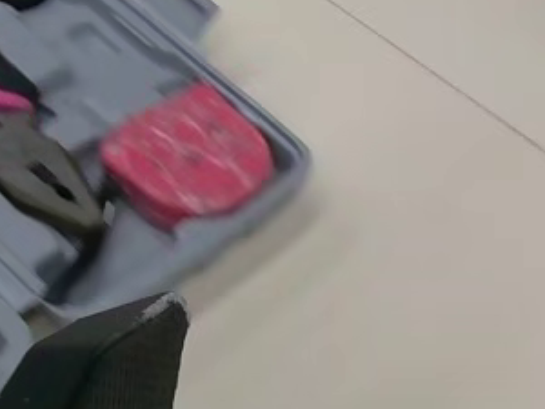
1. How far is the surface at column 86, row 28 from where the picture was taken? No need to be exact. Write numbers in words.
thirteen inches
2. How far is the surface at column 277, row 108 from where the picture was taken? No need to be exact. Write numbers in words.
thirteen inches
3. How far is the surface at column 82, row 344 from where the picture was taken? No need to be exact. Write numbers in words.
three inches
